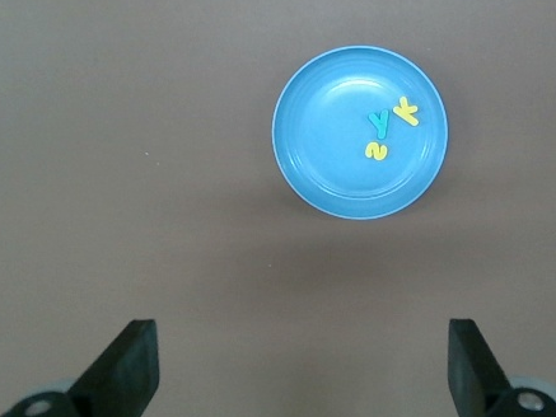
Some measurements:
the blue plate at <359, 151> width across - 19.6 centimetres.
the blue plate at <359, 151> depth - 57.5 centimetres.
